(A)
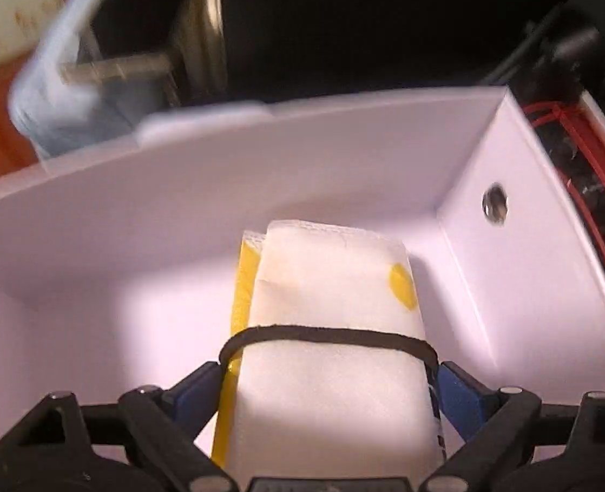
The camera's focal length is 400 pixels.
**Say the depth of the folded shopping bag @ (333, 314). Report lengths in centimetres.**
Roughly 14.1 centimetres.

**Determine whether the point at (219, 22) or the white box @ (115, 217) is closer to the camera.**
The white box @ (115, 217).

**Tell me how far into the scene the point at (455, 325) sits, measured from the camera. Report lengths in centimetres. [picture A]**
Roughly 22.6 centimetres.

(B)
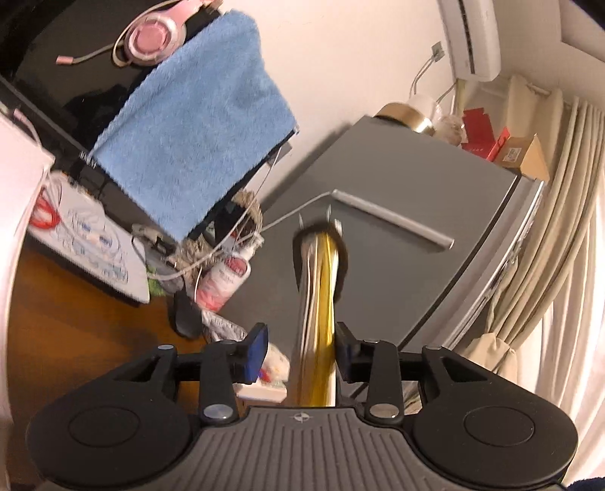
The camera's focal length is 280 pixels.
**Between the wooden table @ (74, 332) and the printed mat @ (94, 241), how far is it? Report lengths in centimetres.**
Roughly 16.0 centimetres.

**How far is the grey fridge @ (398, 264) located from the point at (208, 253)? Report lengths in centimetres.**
Roughly 39.4 centimetres.

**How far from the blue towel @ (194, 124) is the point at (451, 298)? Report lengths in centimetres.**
Roughly 54.6 centimetres.

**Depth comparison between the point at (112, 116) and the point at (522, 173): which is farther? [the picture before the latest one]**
The point at (112, 116).

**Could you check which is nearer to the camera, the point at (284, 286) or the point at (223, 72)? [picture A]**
The point at (284, 286).

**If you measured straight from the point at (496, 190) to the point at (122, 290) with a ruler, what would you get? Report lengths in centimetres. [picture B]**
Roughly 68.1 centimetres.

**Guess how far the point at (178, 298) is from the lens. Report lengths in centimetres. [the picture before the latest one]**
Roughly 22.6 centimetres.

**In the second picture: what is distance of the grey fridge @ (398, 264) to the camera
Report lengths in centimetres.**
Roughly 50.7 centimetres.

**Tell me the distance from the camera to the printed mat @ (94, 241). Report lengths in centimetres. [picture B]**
Roughly 31.6 centimetres.

